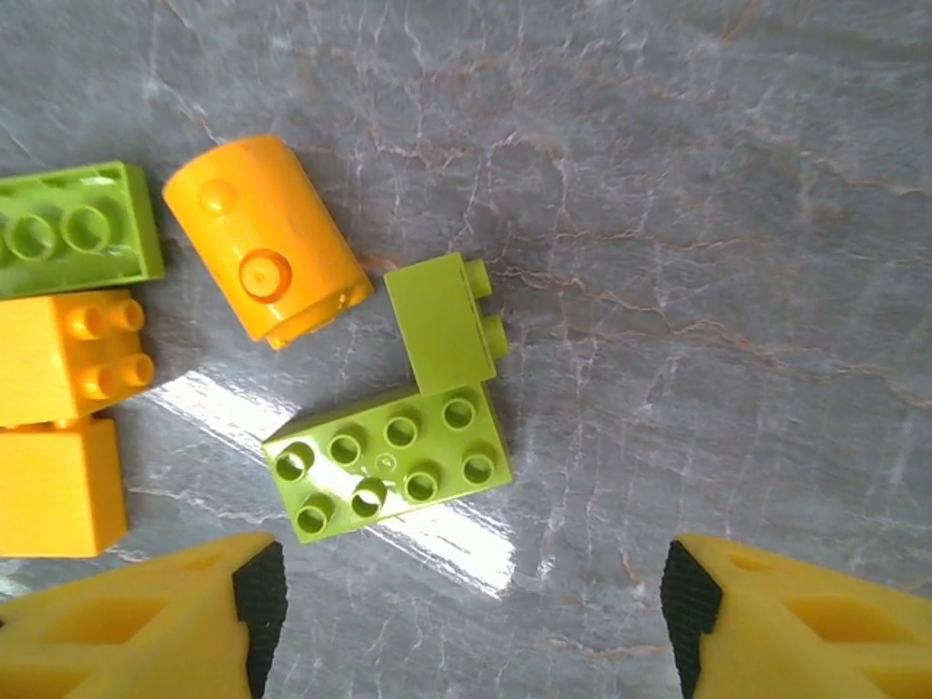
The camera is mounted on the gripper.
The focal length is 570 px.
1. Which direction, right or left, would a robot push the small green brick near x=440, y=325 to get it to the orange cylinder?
Left.
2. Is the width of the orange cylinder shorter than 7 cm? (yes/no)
Yes.
